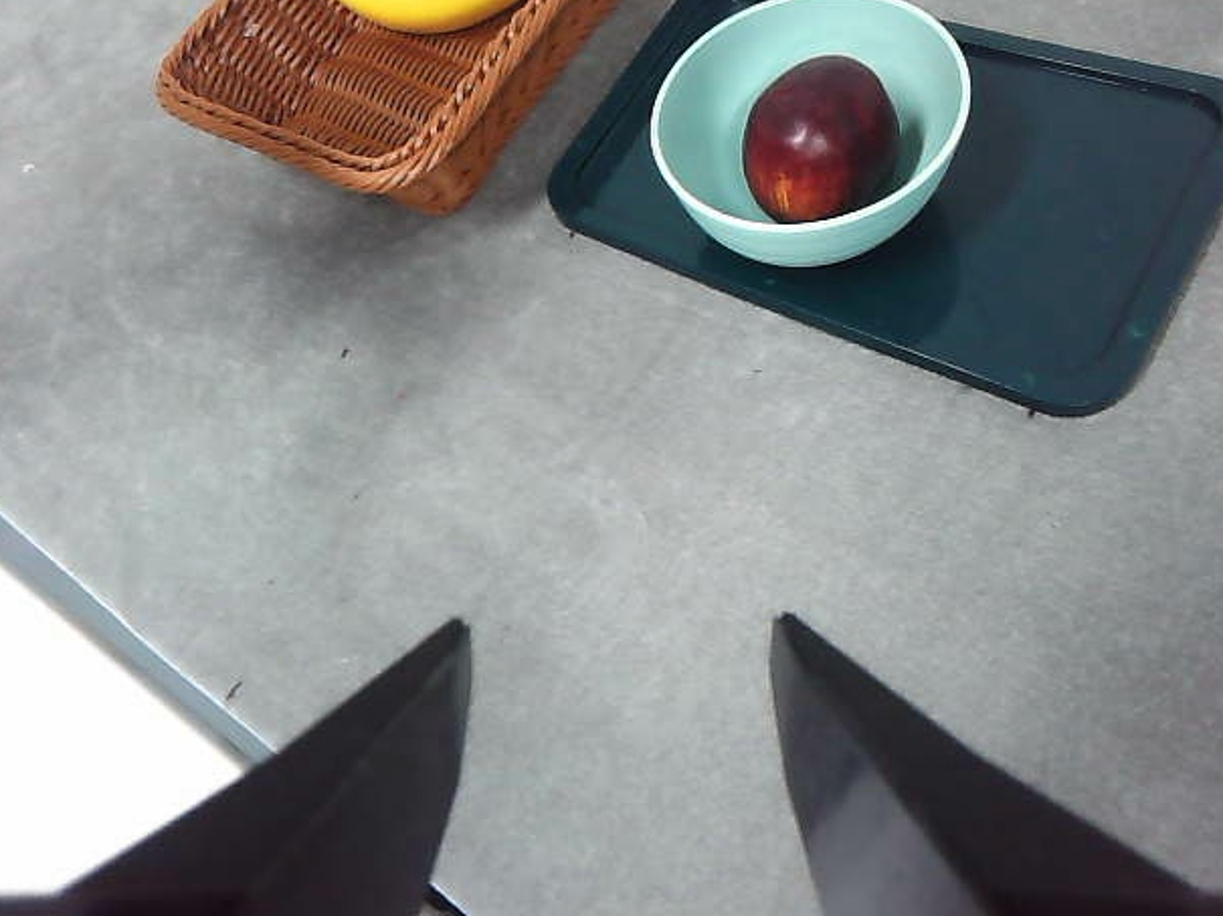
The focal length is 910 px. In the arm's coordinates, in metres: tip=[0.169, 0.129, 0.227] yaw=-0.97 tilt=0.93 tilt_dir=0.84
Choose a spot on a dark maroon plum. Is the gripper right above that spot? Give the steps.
Dark maroon plum: pixel (817, 136)
Spot straight below the gripper: (813, 829)
Offset right in the image ≈ 0.034 m
Offset up in the image ≈ 0.234 m
Image right, in the arm's axes = (cos(yaw), sin(yaw)) = (cos(-0.97), sin(-0.97)) = (0.565, -0.825)
Image up, in the arm's axes = (-sin(yaw), cos(yaw)) = (0.825, 0.565)
Move = offset right * image right + offset up * image up = 0.034 * (0.565, -0.825) + 0.234 * (0.825, 0.565) = (0.212, 0.104) m
New position = tip + move = (0.169, 0.129) + (0.212, 0.104) = (0.381, 0.233) m
Length of the move = sqrt(0.212^2 + 0.104^2) = 0.236 m
Lined up (within 0.02 m)? 0.236 >= 0.02, so no
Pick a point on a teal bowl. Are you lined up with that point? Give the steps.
Teal bowl: pixel (706, 172)
Spot straight below the gripper: (813, 829)
Offset right in the image ≈ -0.013 m
Offset up in the image ≈ 0.253 m
Image right, in the arm's axes = (cos(yaw), sin(yaw)) = (cos(-0.97), sin(-0.97)) = (0.565, -0.825)
Image up, in the arm's axes = (-sin(yaw), cos(yaw)) = (0.825, 0.565)
Move = offset right * image right + offset up * image up = -0.013 * (0.565, -0.825) + 0.253 * (0.825, 0.565) = (0.201, 0.154) m
New position = tip + move = (0.169, 0.129) + (0.201, 0.154) = (0.370, 0.283) m
Length of the move = sqrt(0.201^2 + 0.154^2) = 0.253 m
Lined up (within 0.02 m)? 0.253 >= 0.02, so no
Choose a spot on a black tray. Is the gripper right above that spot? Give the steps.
Black tray: pixel (1086, 249)
Spot straight below the gripper: (813, 829)
Offset right in the image ≈ 0.127 m
Offset up in the image ≈ 0.203 m
Image right, in the arm's axes = (cos(yaw), sin(yaw)) = (cos(-0.97), sin(-0.97)) = (0.565, -0.825)
Image up, in the arm's axes = (-sin(yaw), cos(yaw)) = (0.825, 0.565)
Move = offset right * image right + offset up * image up = 0.127 * (0.565, -0.825) + 0.203 * (0.825, 0.565) = (0.239, 0.010) m
New position = tip + move = (0.169, 0.129) + (0.239, 0.010) = (0.408, 0.139) m
Length of the move = sqrt(0.239^2 + 0.010^2) = 0.239 m
Lined up (within 0.02 m)? 0.239 >= 0.02, so no
